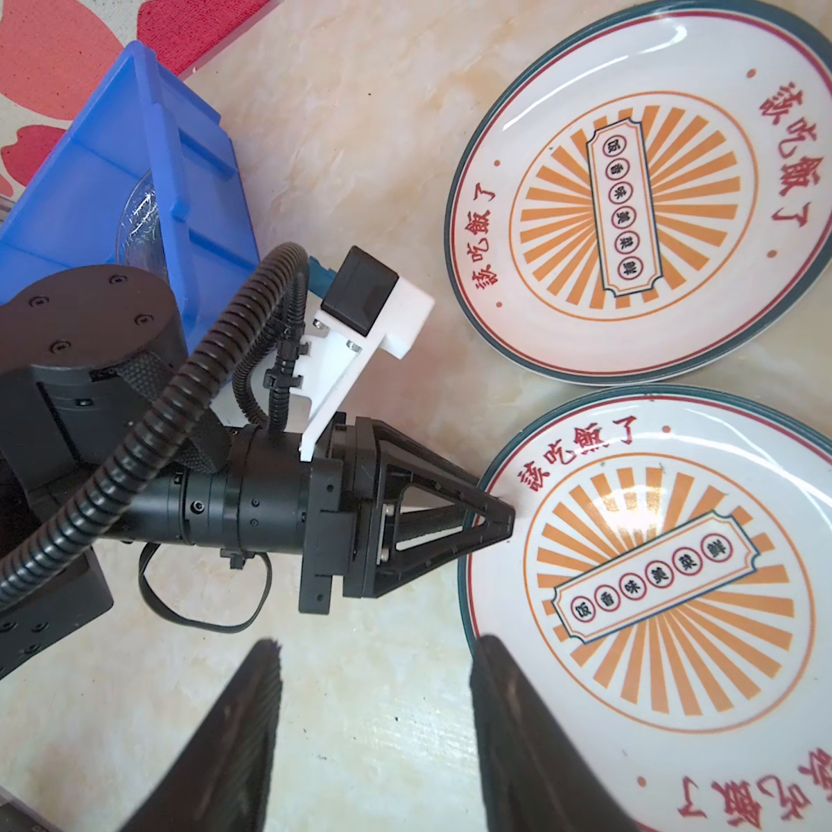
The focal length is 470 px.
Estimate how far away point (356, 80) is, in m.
0.36
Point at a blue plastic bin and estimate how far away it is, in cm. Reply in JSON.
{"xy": [147, 128], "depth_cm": 32.9}
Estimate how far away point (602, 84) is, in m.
0.25
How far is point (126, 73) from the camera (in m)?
0.37
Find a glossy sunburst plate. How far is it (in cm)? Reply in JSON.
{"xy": [655, 192], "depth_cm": 23.2}
